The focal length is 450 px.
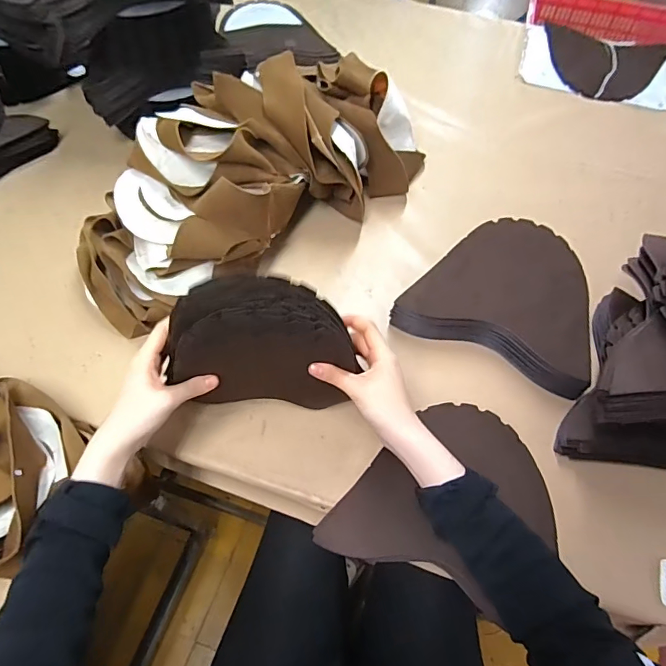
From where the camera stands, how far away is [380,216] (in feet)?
2.447

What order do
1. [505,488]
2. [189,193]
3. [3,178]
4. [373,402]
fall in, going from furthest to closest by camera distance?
[3,178] > [189,193] > [505,488] > [373,402]

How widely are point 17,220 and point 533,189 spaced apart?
83.0 centimetres

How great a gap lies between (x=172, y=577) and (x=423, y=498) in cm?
86.1

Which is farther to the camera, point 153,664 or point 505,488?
point 153,664

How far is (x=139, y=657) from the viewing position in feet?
3.001

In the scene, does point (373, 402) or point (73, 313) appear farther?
point (73, 313)

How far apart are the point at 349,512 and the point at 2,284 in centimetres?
57.1

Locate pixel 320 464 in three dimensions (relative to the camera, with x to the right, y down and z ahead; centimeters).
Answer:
(-1.4, 15.7, 51.2)

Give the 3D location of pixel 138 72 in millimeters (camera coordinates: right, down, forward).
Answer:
(-284, -375, 694)

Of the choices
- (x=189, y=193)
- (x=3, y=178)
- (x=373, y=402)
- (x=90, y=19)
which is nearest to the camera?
(x=373, y=402)

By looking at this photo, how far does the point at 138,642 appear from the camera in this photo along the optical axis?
3.059ft

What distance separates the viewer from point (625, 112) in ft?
2.998

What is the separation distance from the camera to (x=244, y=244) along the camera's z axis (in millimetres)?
582

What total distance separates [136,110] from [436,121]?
1.689ft

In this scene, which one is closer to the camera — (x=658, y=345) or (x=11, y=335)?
(x=658, y=345)

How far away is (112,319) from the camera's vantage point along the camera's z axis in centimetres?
59.3

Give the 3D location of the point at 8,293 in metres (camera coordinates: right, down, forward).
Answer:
(-0.451, -0.052, 0.622)

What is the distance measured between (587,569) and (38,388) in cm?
65.9

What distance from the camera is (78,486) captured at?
375 mm

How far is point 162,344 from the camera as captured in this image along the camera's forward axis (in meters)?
0.438

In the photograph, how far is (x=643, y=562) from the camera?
458 millimetres

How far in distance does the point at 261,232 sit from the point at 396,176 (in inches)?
9.86
